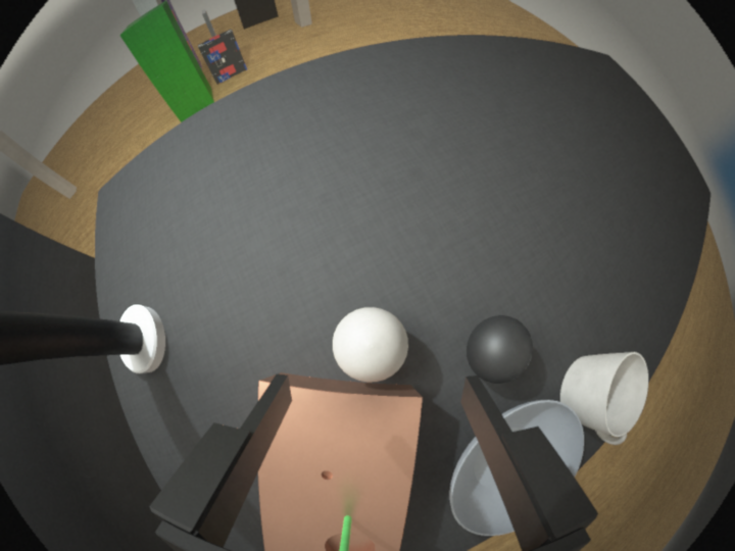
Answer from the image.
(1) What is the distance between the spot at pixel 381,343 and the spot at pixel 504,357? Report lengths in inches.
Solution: ~4.2 in
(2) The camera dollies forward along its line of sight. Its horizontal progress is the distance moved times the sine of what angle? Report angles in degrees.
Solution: ~14 deg
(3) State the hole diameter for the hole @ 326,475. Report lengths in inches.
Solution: ~0.4 in
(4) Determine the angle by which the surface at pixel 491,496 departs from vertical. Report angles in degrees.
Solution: ~54 deg
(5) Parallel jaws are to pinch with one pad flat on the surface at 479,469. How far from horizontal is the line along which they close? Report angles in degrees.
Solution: ~87 deg
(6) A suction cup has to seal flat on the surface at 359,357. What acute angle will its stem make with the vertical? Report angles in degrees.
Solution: ~23 deg
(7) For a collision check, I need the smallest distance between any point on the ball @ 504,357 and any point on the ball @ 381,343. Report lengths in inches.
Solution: ~2.3 in
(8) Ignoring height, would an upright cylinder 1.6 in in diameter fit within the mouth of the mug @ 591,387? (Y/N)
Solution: Y
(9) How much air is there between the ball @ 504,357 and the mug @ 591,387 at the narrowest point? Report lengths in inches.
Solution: ~3.6 in
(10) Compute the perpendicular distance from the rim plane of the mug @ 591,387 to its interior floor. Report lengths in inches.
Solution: ~3.1 in
